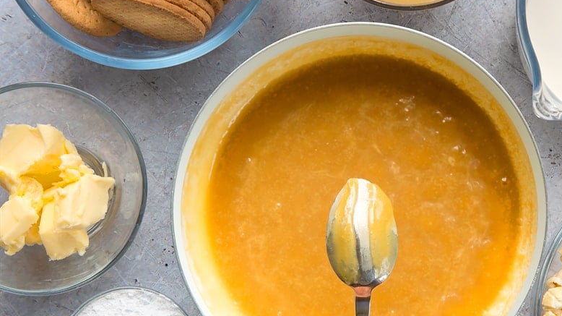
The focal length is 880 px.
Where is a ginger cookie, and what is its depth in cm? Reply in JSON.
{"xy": [148, 14], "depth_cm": 54.7}
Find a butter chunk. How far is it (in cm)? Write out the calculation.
Pixel: (82, 202)
Opposite edges: (55, 226), (110, 177)
Size in pixels = √((110 - 55)² + (226 - 177)²) = 74 px
Real size ≈ 4.7 cm
Depth = focal length · real size / size in pixels = 880 · 4.7 / 74 = 55.9 cm
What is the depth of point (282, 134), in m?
0.593
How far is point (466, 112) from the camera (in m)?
0.593
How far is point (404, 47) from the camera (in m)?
0.584
